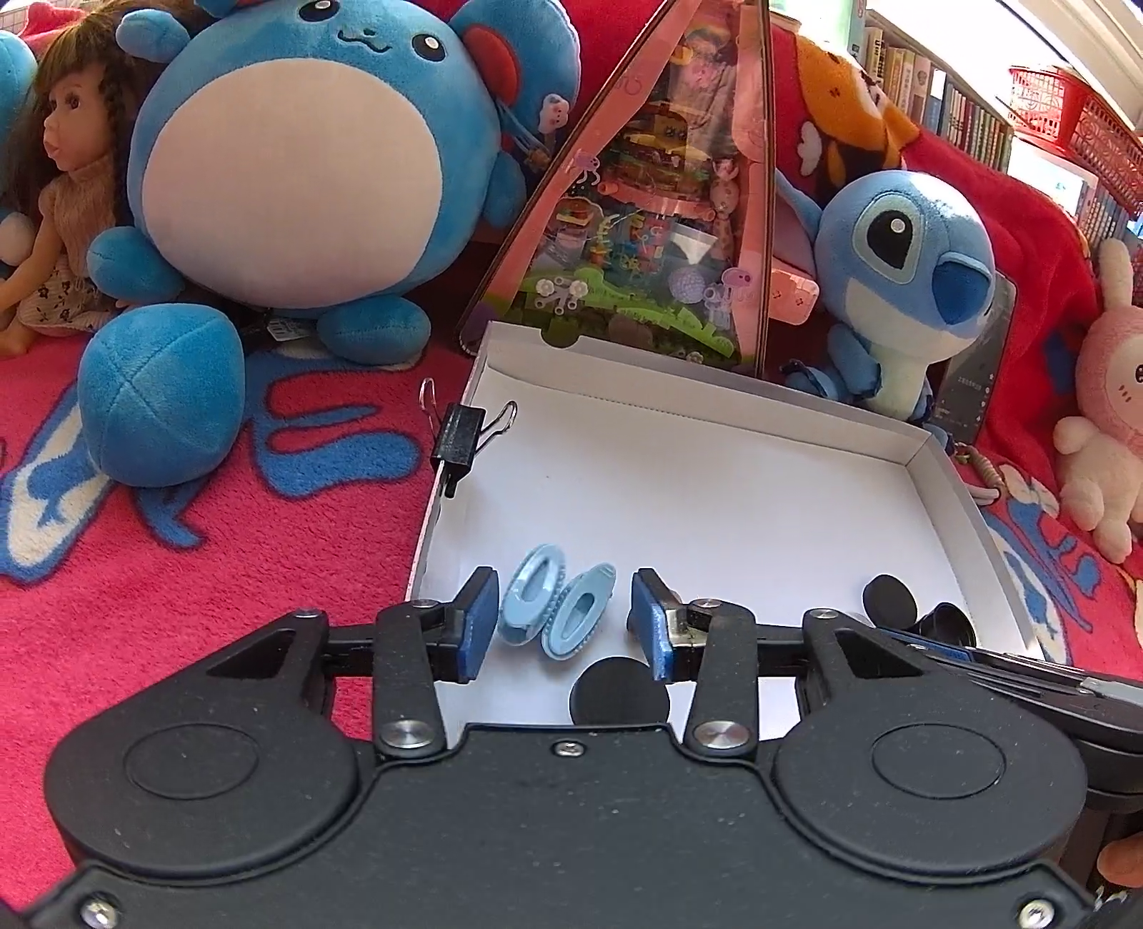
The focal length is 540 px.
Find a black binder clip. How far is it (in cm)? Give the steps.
Position in the image: (462, 434)
Opposite edges: (443, 494), (467, 406)
Span in the image = √((467 - 443)² + (494 - 406)²) = 91 px
True span ≈ 3.6 cm
Distance = focal length × true span / span in the image = 540 × 3.6 / 91 = 21.4 cm
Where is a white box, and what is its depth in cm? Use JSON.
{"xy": [768, 498], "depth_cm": 26.4}
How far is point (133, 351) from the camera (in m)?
0.147
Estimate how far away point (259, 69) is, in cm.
15.5
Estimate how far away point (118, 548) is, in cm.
15.3
